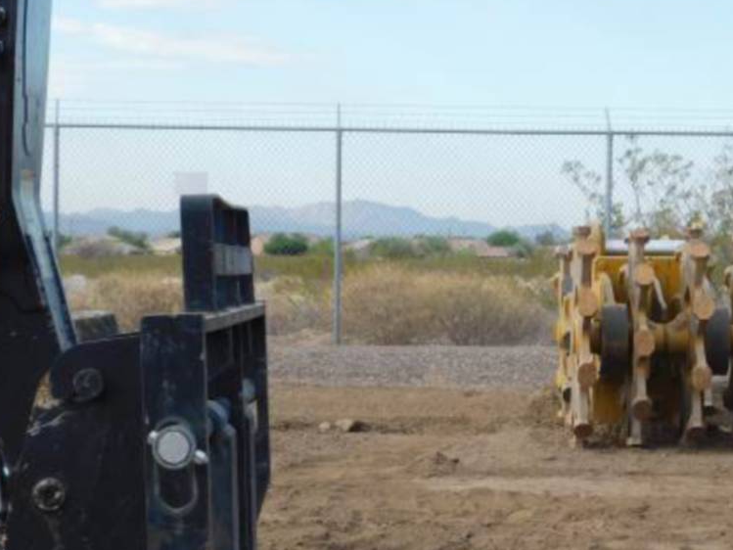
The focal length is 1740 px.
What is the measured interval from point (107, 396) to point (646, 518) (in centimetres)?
485

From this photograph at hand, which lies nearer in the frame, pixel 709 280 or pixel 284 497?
pixel 284 497

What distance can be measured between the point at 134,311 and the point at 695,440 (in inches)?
357

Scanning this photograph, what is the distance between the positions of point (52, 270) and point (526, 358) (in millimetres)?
12209

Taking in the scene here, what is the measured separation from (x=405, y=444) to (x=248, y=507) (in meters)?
6.43

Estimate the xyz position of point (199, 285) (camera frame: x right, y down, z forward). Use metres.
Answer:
(-0.49, 0.03, 5.16)

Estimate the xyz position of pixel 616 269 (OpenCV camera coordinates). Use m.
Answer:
(1.84, -0.04, 12.74)

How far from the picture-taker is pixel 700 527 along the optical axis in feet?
29.6

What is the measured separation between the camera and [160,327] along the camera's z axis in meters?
4.81

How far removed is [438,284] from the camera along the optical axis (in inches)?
793

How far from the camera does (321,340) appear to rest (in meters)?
19.7

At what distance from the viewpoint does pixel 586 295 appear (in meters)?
11.7

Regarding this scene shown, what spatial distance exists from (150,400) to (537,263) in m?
19.7

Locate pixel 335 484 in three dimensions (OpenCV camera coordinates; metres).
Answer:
(-0.19, 1.26, 10.49)

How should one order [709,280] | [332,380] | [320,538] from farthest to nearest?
[332,380]
[709,280]
[320,538]

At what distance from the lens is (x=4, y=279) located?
17.3ft

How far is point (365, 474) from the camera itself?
35.9 ft

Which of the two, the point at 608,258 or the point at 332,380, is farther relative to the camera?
the point at 332,380

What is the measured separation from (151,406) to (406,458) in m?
6.91

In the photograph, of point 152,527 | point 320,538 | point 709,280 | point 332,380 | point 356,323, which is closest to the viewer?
point 152,527

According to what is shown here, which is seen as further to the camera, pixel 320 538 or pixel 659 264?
pixel 659 264

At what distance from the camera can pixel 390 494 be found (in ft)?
33.1

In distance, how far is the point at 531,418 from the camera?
1358 cm
